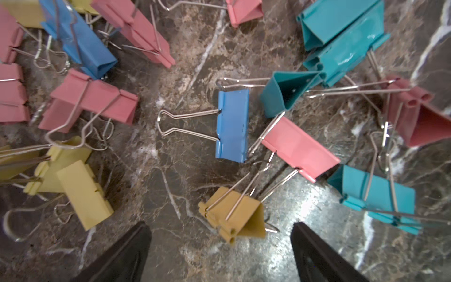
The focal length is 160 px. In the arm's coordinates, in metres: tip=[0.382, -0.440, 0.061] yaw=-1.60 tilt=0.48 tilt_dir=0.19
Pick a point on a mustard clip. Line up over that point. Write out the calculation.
Mustard clip: pixel (234, 212)
Spot straight below the gripper: (223, 215)
Gap right in the image ≈ 0.008 m
Gap up in the image ≈ 0.002 m
Image right, in the arm's axes = (cos(yaw), sin(yaw)) = (cos(-1.60), sin(-1.60)) = (-0.029, -1.000)
Image up, in the arm's axes = (-sin(yaw), cos(yaw)) = (1.000, -0.029)
Move = gap right × image right + gap up × image up = 0.008 × (-0.029, -1.000) + 0.002 × (1.000, -0.029) = (0.002, -0.008) m
Target = tip + move = (0.382, -0.440) + (0.002, -0.008) = (0.384, -0.448) m
Distance to move = √(0.002² + (-0.008)²) = 0.008 m
Lined up already (within 0.02 m)? 0.008 < 0.02, so yes
